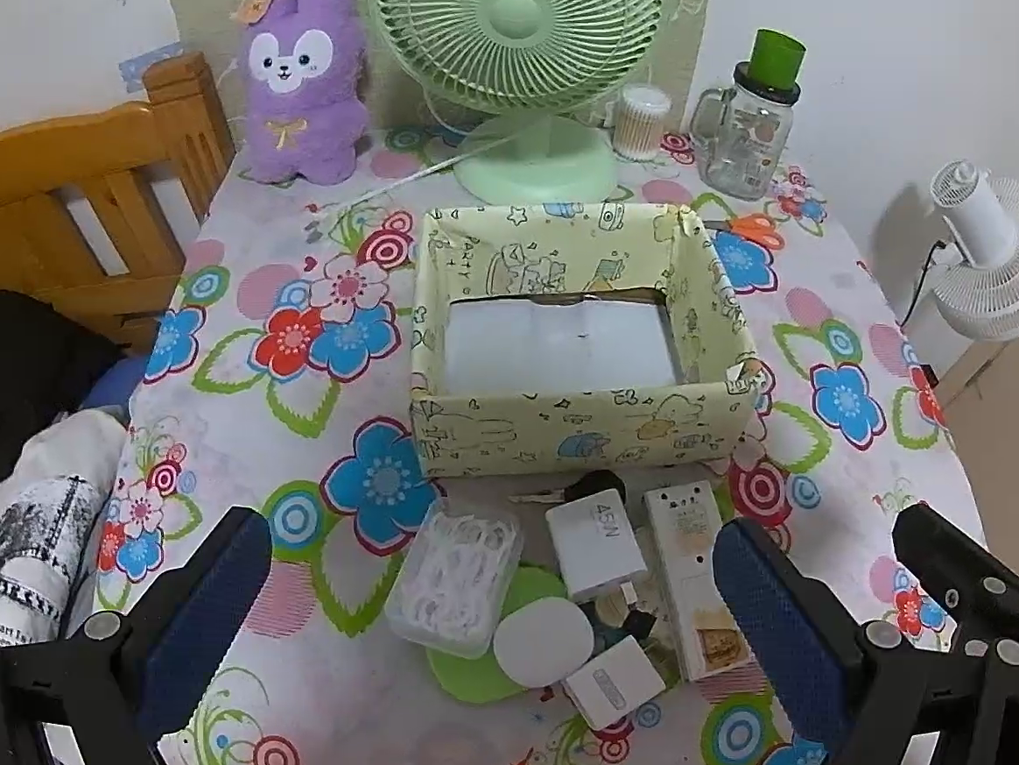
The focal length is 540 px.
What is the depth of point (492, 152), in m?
0.52
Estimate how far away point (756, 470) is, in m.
0.34
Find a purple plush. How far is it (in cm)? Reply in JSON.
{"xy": [300, 57], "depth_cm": 43.1}
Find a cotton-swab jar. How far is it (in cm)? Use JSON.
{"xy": [641, 109], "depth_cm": 50.6}
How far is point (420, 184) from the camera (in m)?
0.52
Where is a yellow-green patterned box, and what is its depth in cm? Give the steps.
Position in the image: (475, 251)
Edge pixels: (579, 204), (587, 468)
Size in pixels = sqrt((587 - 579)^2 + (468 - 204)^2) = 264 px
Real size ≈ 17.5 cm
Depth = focal length * real size / size in pixels = 540 * 17.5 / 264 = 35.8 cm
